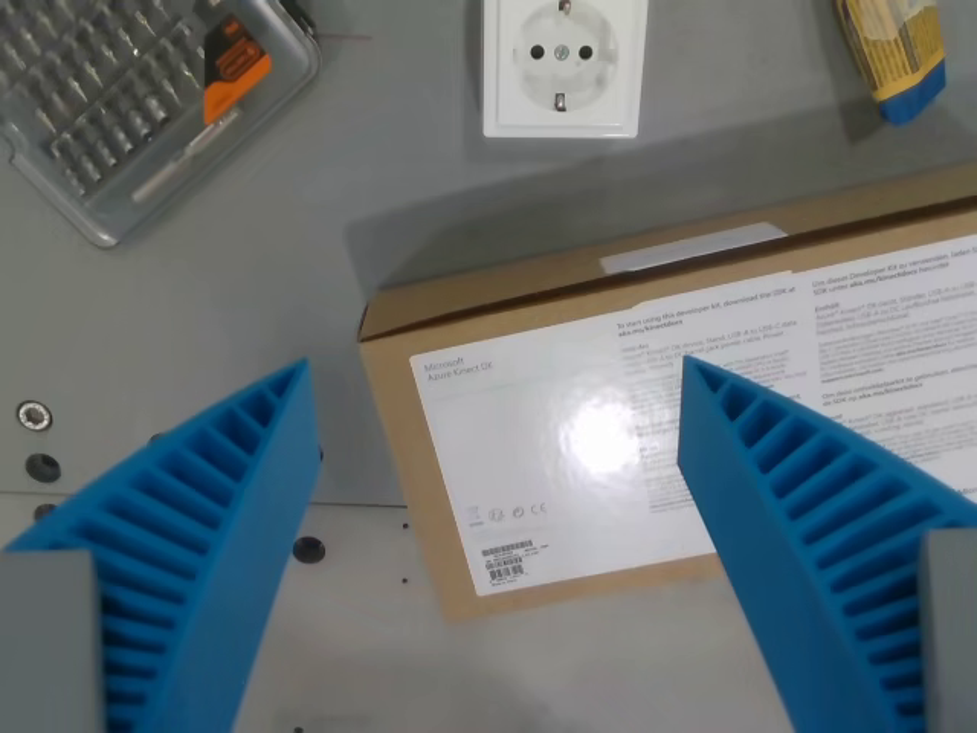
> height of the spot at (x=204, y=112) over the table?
2.4 centimetres.
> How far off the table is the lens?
41.8 centimetres.
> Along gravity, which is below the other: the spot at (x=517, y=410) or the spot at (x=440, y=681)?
The spot at (x=440, y=681).
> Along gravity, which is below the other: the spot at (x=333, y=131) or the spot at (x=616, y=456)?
The spot at (x=333, y=131).
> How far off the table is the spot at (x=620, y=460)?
6.4 centimetres.
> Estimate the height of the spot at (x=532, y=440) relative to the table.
6.3 centimetres.
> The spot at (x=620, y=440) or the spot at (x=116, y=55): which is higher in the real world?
The spot at (x=620, y=440).
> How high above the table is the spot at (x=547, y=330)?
6.2 centimetres.
